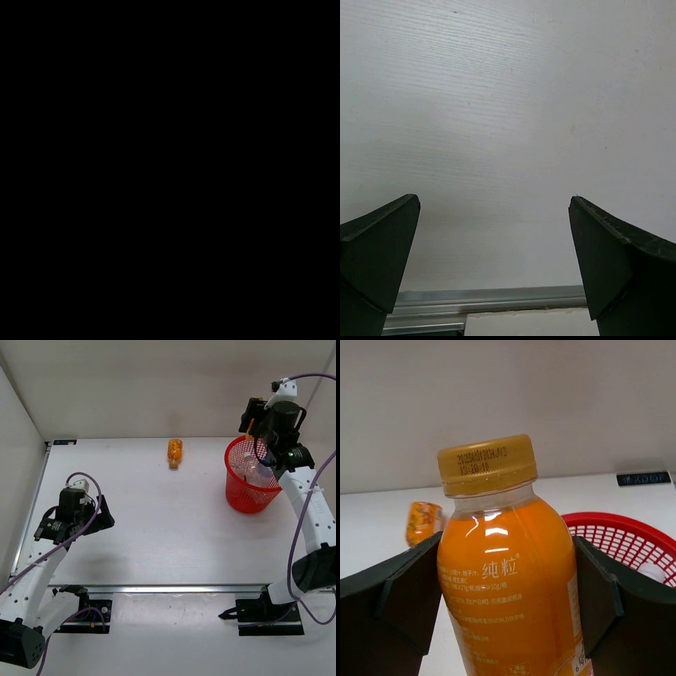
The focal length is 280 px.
| the orange bottle at (x=507, y=578) depth | 10.3 cm |
| the surface at (x=493, y=438) distance to camera | 52.1 cm |
| camera-to-surface at (x=668, y=413) distance | 46.6 cm |
| measured depth of the surface at (x=461, y=353) | 39.7 cm |
| the surface at (x=594, y=396) distance to camera | 44.4 cm |
| estimated depth of the surface at (x=489, y=534) | 11.1 cm |
